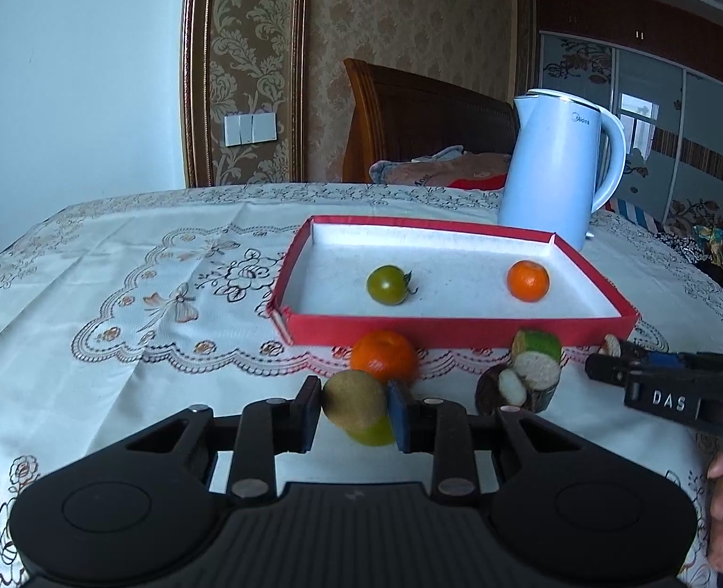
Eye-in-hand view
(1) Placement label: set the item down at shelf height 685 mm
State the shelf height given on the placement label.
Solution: 685 mm
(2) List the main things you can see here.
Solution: Kettle, shallow tray, fruit, cut vegetable pieces, tablecloth, gripper
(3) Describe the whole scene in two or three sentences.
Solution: A black gripper holds a round, yellowish-brown item over a table with a patterned white cloth. Beyond it are a shallow red-edged tray with a green and an orange fruit inside, and a light blue kettle. A wooden headboard and patterned wallpaper are visible in the background.
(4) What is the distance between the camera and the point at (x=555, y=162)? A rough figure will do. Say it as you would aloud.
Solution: four hundred twenty-four millimetres
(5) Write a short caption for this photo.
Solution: Gripper holding a round item at a table
